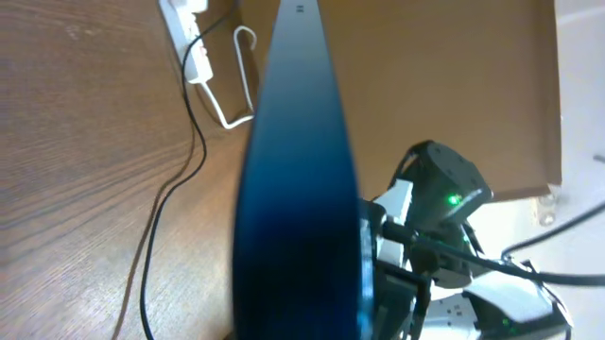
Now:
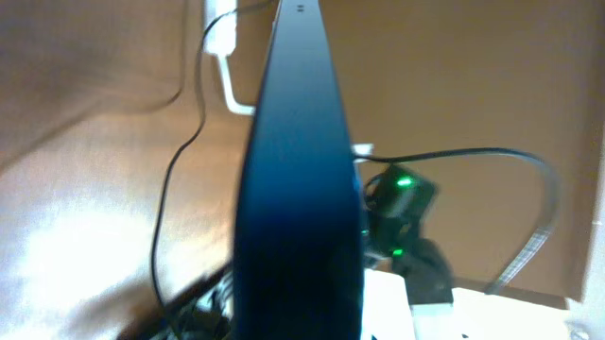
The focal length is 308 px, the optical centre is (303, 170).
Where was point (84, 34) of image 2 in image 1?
[103, 136]
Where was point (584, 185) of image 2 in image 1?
[547, 86]
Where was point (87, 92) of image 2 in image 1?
[128, 190]
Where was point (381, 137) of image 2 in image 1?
[360, 97]
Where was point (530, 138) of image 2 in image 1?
[494, 57]
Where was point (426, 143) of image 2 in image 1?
[404, 89]
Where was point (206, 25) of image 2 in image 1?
[181, 58]
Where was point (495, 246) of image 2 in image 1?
[485, 162]
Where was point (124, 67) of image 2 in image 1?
[142, 147]
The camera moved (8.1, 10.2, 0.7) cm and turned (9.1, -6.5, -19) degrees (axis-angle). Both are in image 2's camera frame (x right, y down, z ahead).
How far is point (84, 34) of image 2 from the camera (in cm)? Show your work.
Same point in image 1: (103, 136)
Lens distortion: small
Corrected for the turn = (103, 136) rotated by (-9.1, 6.5, 19) degrees = (164, 132)
Disparity in y = 132 - 34 = 98 px
Pixels from centre = 132 - 170 = -38 px
Depth = (focal length × move down - pixels from centre × move ahead) / disparity = (308 × 10.2 - (-38) × 0.7) / 98 = (3141.6 - (-26.6)) / 98 = 3168.2 / 98 = 32.3 cm
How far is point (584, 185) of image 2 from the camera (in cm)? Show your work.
Same point in image 1: (547, 86)
Lens distortion: small
Corrected for the turn = (547, 86) rotated by (-9.1, 6.5, 19) degrees = (614, 227)
Disparity in y = 227 - 185 = 42 px
Pixels from centre = 227 - 170 = 57 px
Depth = (focal length × move down - pixels from centre × move ahead) / disparity = (308 × 10.2 - 57 × 0.7) / 42 = (3141.6 - 39.9) / 42 = 3101.7 / 42 = 73.8 cm
